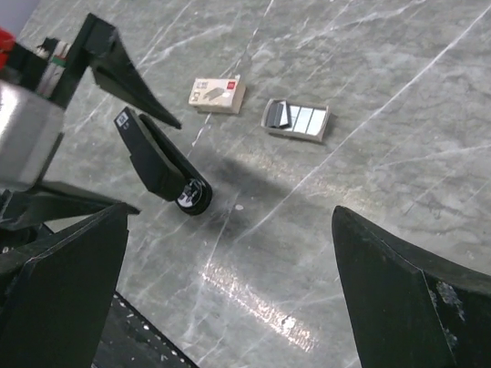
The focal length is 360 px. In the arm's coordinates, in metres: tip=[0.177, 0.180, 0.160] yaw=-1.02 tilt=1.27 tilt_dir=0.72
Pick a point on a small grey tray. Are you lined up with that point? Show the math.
Small grey tray: at (306, 124)
Where the gripper would land, going straight down: (332, 254)
Gap right in the image ~ -0.013 m
Gap up in the image ~ 0.113 m
Image right, in the arm's axes = (cos(yaw), sin(yaw)) = (cos(-1.02), sin(-1.02)) = (0.523, -0.852)
Image up, in the arm's axes = (-sin(yaw), cos(yaw)) = (0.852, 0.523)
Move = gap right * image right + gap up * image up = -0.013 * (0.523, -0.852) + 0.113 * (0.852, 0.523) = (0.089, 0.070) m
New position = tip + move = (0.177, 0.180) + (0.089, 0.070) = (0.266, 0.250) m
Length of the move = sqrt(0.089**2 + 0.070**2) = 0.113 m
Lined up (within 0.02 m)? 0.113 >= 0.02, so no
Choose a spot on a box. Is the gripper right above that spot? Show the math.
Box: at (213, 95)
Where the gripper would land, going straight down: (332, 254)
Gap right in the image ~ -0.104 m
Gap up in the image ~ 0.163 m
Image right, in the arm's axes = (cos(yaw), sin(yaw)) = (cos(-1.02), sin(-1.02)) = (0.523, -0.852)
Image up, in the arm's axes = (-sin(yaw), cos(yaw)) = (0.852, 0.523)
Move = gap right * image right + gap up * image up = -0.104 * (0.523, -0.852) + 0.163 * (0.852, 0.523) = (0.084, 0.174) m
New position = tip + move = (0.177, 0.180) + (0.084, 0.174) = (0.261, 0.354) m
Length of the move = sqrt(0.084**2 + 0.174**2) = 0.193 m
Lined up (within 0.02 m)? 0.193 >= 0.02, so no
